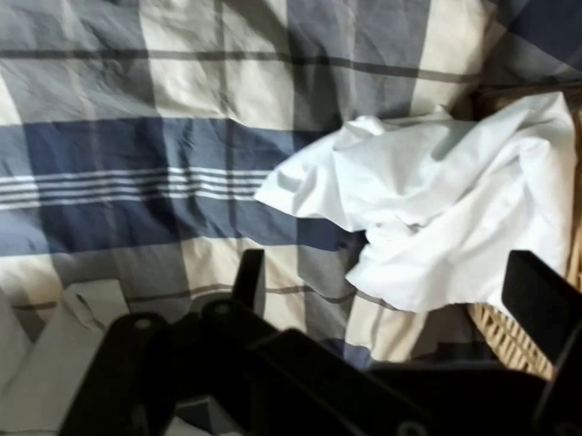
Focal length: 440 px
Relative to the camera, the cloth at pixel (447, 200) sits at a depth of 15.9 in.
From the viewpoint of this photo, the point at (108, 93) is 19.2 in away.
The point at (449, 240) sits 16.4 in from the camera.
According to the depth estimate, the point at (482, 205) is 15.8 in from the camera.
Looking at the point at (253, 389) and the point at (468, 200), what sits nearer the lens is the point at (253, 389).
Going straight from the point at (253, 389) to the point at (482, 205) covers 14.1 in.
